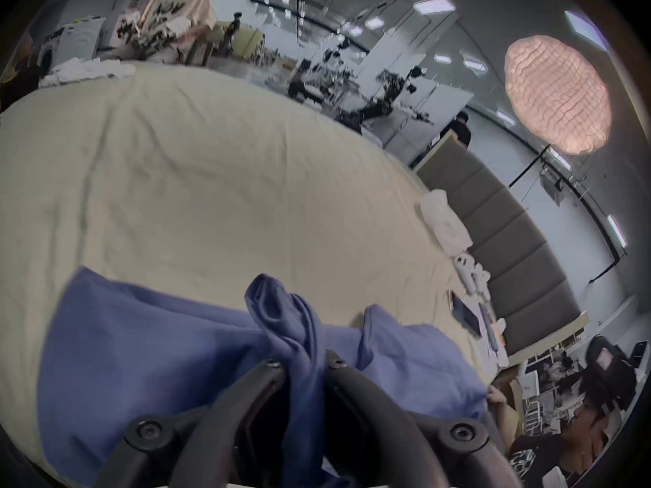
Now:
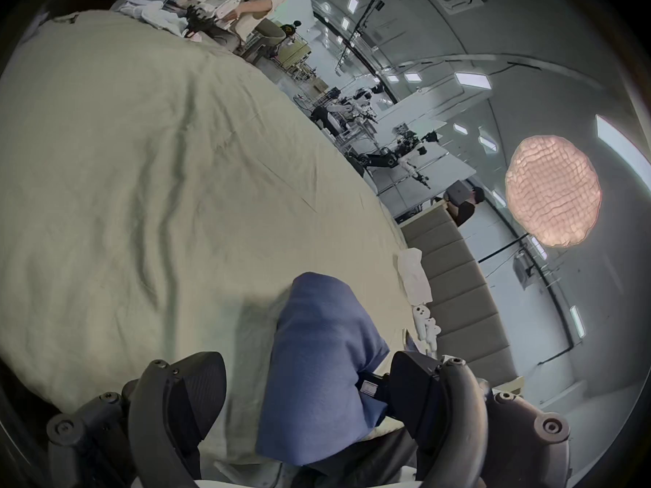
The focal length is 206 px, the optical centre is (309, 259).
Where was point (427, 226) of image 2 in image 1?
[443, 162]
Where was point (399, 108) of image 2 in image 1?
[373, 57]
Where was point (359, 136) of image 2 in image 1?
[344, 96]
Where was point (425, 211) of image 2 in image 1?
[436, 147]
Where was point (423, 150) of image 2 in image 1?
[412, 88]
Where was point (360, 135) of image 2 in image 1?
[345, 94]
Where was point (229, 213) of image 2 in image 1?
[146, 240]
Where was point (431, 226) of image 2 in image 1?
[447, 162]
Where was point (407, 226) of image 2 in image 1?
[422, 169]
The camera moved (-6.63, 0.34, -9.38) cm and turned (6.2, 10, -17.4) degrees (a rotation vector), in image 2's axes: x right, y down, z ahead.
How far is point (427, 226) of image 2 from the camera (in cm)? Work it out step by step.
In image 1: (443, 162)
Lens distortion: too large to triangulate
Estimated depth ~ 119.0 cm
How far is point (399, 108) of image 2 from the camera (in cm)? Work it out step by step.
In image 1: (373, 57)
Lens distortion: too large to triangulate
Estimated depth ~ 435.4 cm
